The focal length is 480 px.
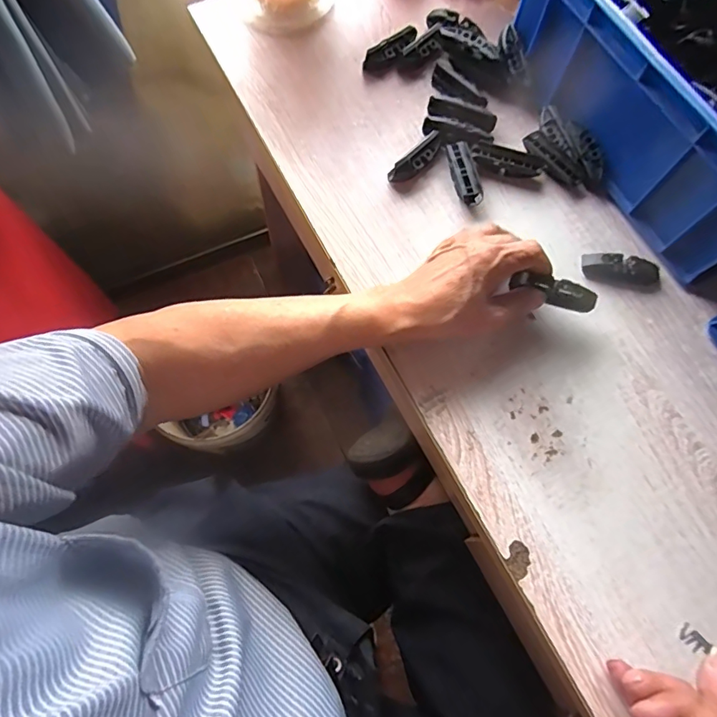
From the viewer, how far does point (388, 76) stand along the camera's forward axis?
1.721 ft

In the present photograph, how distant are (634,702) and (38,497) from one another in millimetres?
396

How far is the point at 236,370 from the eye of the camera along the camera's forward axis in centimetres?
37.0

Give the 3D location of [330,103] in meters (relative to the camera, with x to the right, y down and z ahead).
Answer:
(-0.030, -0.270, 0.507)

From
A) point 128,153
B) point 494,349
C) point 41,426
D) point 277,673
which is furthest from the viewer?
point 128,153

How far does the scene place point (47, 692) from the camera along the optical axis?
203mm

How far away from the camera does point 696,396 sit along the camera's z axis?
1.399ft

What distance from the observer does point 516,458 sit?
15.73 inches

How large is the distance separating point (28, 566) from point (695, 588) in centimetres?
45.7

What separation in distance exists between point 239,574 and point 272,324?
210 millimetres

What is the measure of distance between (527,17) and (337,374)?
0.86 meters

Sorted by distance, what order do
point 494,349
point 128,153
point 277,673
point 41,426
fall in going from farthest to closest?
point 128,153 → point 494,349 → point 277,673 → point 41,426

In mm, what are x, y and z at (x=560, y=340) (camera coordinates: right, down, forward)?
(182, -16, 431)

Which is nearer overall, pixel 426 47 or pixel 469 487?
pixel 469 487

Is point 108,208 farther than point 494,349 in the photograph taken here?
Yes

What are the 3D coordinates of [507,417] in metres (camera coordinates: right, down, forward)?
(0.128, 0.050, 0.409)

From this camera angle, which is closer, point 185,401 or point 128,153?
point 185,401

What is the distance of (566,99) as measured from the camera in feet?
1.58

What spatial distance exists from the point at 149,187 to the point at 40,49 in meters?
0.58

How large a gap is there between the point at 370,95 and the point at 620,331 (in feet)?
1.16

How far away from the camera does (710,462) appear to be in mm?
408

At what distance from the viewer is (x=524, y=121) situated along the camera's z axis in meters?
0.52

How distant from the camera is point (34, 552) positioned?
24.6 cm
